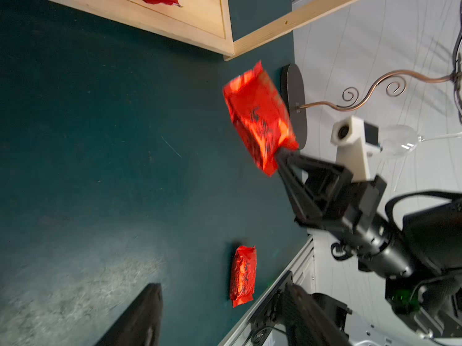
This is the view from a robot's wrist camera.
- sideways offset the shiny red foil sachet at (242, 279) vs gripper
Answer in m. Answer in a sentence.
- Seen from the wrist camera, the shiny red foil sachet at (242, 279) is offset from the fingertips by 0.031 metres right.
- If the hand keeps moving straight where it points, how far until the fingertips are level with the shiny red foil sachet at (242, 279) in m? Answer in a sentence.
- To be level with the shiny red foil sachet at (242, 279), the gripper must still advance 0.181 metres.
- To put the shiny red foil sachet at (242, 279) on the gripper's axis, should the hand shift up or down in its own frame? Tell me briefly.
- You'd move down.
